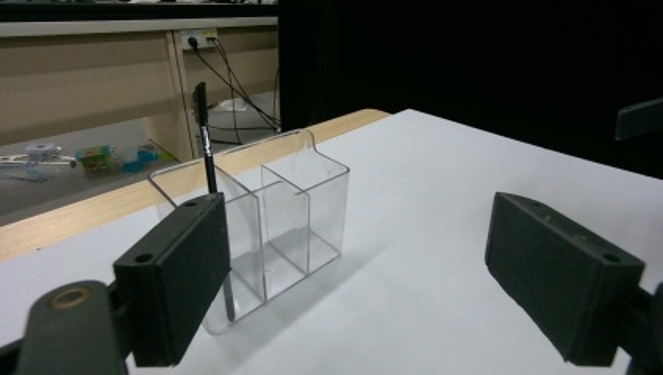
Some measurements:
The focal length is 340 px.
### Say the depth of point column 89, row 63.
(1) 1.249 m
(2) 0.778 m
1

### What depth would a depth sensor at the camera report for the holder near column 302, row 211?
(1) 0.236 m
(2) 0.500 m
(3) 0.053 m
(4) 0.112 m
1

### So how far is the holder near column 302, row 211 from point column 405, row 202?
(1) 0.101 m
(2) 0.179 m
2

### Which is farther from the spot the photo was taken from, point column 14, row 125 or point column 280, row 155?
(1) point column 280, row 155
(2) point column 14, row 125
2

### Please report the distance between the lens and point column 405, row 202.
(1) 0.191 m
(2) 1.536 m
(3) 0.767 m
(4) 0.383 m
4

### Is point column 177, row 232 in front of point column 286, row 360, as seen from the camera?
(1) No
(2) Yes
2

### Estimate the true distance between point column 286, row 360 and point column 14, row 125.
(1) 6.787 m
(2) 1.499 m
(3) 4.103 m
(4) 2.480 m
2

### From this vantage point, how far off is point column 310, row 205?
(1) 0.340 m
(2) 0.241 m
2

